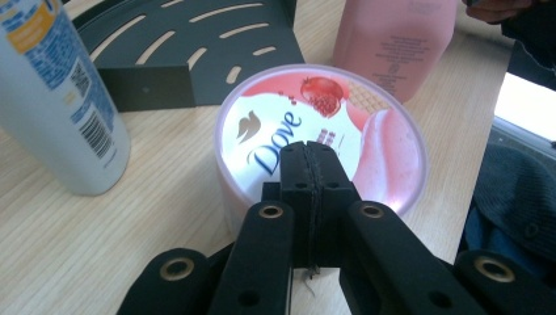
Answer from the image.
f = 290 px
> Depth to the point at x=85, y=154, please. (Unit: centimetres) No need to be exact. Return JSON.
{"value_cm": 15}
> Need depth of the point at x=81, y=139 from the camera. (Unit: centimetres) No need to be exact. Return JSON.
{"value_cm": 14}
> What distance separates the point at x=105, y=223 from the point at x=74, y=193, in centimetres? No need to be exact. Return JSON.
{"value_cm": 3}
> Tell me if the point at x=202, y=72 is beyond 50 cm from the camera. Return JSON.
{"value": false}
